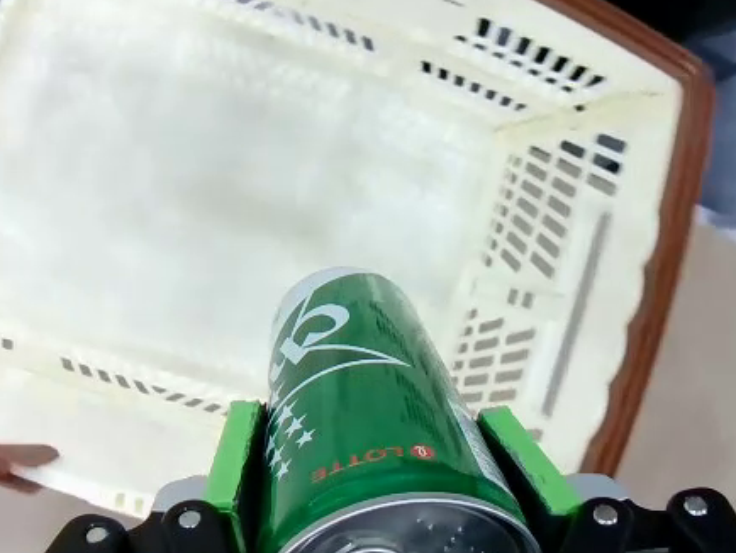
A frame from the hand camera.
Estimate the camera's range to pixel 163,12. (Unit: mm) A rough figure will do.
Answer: About 370 millimeters.
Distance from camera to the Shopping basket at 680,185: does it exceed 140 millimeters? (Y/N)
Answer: Y.
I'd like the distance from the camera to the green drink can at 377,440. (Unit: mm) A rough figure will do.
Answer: About 111 millimeters.
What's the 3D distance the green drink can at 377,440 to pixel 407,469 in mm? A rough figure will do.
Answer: About 10 millimeters.
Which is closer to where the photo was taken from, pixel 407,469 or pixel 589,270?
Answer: Pixel 407,469.
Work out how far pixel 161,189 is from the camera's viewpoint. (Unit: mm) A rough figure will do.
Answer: About 385 millimeters.
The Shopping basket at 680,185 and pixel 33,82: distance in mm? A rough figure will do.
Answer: About 389 millimeters.
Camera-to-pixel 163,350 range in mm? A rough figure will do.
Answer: About 393 millimeters.
